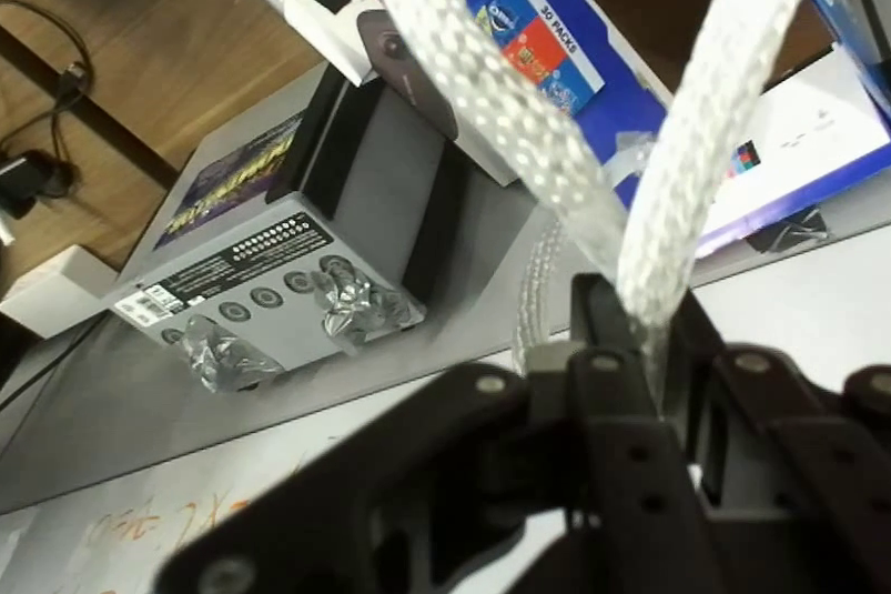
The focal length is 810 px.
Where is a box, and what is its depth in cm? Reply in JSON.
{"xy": [311, 205], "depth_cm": 52.9}
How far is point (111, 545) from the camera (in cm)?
71.6
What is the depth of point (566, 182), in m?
0.152
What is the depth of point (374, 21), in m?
0.590
